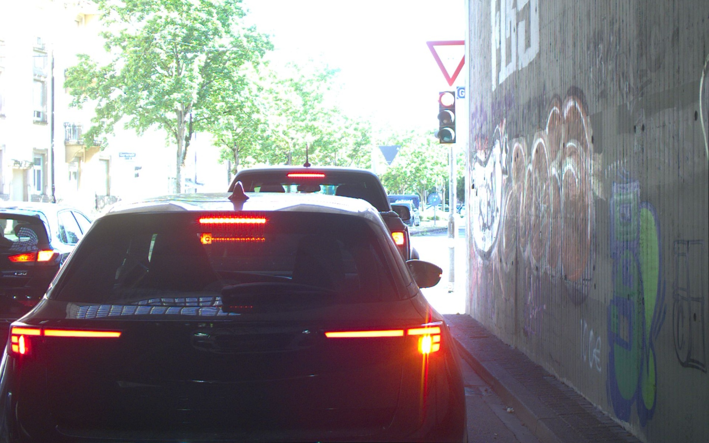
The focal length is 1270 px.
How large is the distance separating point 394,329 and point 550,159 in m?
6.49

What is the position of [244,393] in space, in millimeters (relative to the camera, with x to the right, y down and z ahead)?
(-362, 590, 4256)

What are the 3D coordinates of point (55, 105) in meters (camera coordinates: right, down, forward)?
(-14.09, -5.29, 60.09)

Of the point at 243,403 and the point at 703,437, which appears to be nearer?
the point at 243,403

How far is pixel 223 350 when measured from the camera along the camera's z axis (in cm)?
435

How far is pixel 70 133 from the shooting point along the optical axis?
61.1 meters

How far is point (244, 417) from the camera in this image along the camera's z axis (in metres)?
4.35

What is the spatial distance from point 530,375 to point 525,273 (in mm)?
1755

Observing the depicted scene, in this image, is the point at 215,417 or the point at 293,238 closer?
the point at 215,417

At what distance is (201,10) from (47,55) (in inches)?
346

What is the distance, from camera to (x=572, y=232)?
32.0 feet

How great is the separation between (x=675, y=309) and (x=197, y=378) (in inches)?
131

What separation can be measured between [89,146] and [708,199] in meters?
57.6

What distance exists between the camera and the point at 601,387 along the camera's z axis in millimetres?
8655

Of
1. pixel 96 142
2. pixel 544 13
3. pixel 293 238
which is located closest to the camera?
pixel 293 238

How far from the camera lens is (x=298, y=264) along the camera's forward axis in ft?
15.4

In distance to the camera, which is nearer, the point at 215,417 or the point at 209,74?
the point at 215,417

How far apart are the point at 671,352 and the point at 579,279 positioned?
103 inches

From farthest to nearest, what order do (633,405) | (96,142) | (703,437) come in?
1. (96,142)
2. (633,405)
3. (703,437)

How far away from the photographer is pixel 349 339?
173 inches

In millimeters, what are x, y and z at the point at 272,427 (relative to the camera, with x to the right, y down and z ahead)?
(-277, 725, 4383)

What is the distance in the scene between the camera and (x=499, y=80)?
13.8 m

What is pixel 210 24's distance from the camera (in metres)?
53.8
